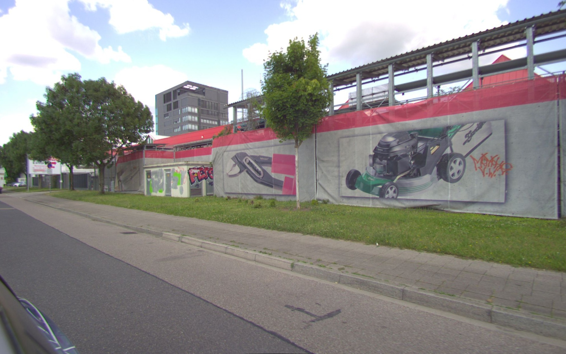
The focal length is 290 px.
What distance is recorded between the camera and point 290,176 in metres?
15.2

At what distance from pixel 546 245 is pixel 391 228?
3.14 metres

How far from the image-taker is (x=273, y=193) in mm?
16029

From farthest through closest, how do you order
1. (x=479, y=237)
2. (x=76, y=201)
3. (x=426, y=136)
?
1. (x=76, y=201)
2. (x=426, y=136)
3. (x=479, y=237)

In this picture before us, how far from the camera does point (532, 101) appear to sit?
8.67 m

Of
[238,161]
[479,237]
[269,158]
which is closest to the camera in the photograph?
[479,237]

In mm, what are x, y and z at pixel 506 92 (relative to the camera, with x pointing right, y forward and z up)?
(7055, 9102, 2513)

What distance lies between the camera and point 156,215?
13745mm

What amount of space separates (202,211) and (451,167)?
32.8 feet

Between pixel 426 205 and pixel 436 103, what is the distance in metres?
3.57

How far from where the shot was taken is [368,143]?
40.4ft

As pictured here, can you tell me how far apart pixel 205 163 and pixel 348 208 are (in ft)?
56.1

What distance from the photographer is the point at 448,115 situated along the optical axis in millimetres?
10234

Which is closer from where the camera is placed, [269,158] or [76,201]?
[269,158]

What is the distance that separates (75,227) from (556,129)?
16.2 m

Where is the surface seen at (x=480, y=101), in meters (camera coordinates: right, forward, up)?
(6.56, 9.53, 2.36)

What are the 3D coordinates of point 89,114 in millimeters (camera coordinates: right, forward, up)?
(-15189, 23587, 4826)

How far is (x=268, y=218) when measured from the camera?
10.0 m

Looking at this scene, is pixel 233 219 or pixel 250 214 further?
pixel 250 214

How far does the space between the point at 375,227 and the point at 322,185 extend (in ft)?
18.7

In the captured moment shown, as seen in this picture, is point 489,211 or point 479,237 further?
point 489,211

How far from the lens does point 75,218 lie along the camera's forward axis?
14603 mm

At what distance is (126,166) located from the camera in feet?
99.7
